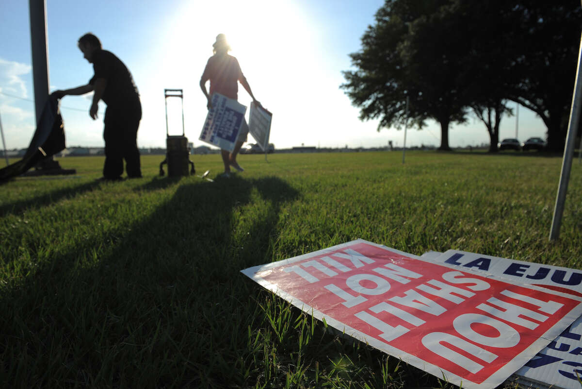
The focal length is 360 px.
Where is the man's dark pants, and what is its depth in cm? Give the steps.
Pixel: (121, 143)
Opposite edges: (119, 177), (122, 110)
Span in the image = sqrt((122 - 119)^2 + (177 - 110)^2) = 67 px
Real span ≈ 79.5 cm
Depth = focal length * real span / span in the image = 360 * 79.5 / 67 = 427.2 cm
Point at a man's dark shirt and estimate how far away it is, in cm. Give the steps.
Pixel: (115, 82)
Opposite edges: (98, 49), (131, 110)
Span in the image = sqrt((131 - 98)^2 + (110 - 49)^2) = 69 px
Real span ≈ 78.7 cm
Depth = focal length * real span / span in the image = 360 * 78.7 / 69 = 410.6 cm
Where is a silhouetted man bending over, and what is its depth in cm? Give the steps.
Pixel: (116, 110)
Opposite edges: (92, 34), (130, 177)
Span in the image = sqrt((130 - 92)^2 + (177 - 34)^2) = 148 px
Real span ≈ 171.0 cm
Depth = focal length * real span / span in the image = 360 * 171.0 / 148 = 415.9 cm
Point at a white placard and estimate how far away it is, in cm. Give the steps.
Pixel: (223, 122)
Opposite edges: (217, 146), (229, 98)
Span in the image = sqrt((229 - 217)^2 + (146 - 98)^2) = 49 px
Real span ≈ 56.1 cm
Depth = focal length * real span / span in the image = 360 * 56.1 / 49 = 412.2 cm
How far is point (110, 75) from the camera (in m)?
4.021
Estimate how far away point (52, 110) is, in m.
3.755
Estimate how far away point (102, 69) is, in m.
3.886
